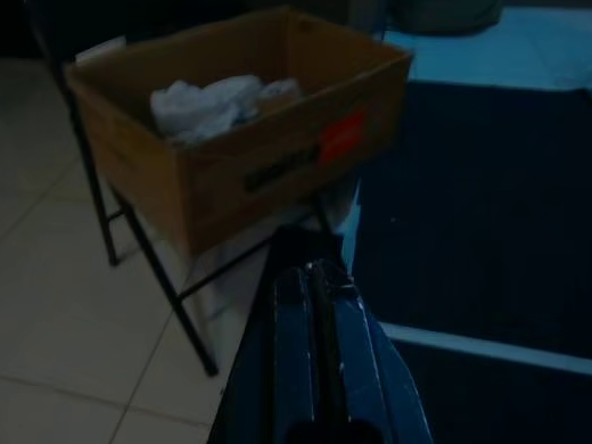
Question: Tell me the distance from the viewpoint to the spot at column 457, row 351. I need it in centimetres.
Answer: Its depth is about 94.1 cm.

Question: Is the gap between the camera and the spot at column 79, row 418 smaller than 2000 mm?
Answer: Yes

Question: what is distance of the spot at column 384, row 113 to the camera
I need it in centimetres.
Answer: That's 75.5 cm.

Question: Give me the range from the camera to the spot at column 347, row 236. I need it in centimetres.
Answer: Approximately 120.1 cm.

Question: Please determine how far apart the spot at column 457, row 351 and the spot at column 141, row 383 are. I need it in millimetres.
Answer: Roughly 623 mm in a straight line.

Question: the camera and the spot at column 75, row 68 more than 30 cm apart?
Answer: Yes

